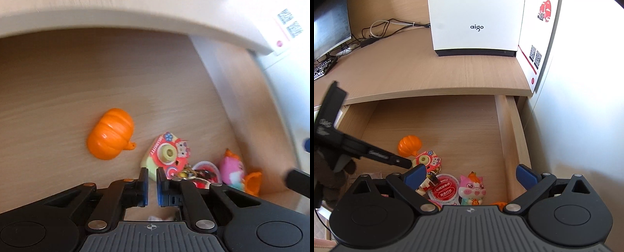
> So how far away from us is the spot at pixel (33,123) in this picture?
roughly 0.162 meters
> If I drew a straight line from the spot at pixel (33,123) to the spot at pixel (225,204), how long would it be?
roughly 0.188 meters
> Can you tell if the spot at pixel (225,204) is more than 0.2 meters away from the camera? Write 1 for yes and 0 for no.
0
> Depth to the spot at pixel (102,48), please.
roughly 0.229 meters
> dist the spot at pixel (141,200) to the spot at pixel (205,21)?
roughly 0.164 meters
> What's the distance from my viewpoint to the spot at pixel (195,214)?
roughly 0.068 meters
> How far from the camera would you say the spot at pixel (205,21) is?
roughly 0.152 meters
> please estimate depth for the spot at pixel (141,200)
roughly 0.098 meters
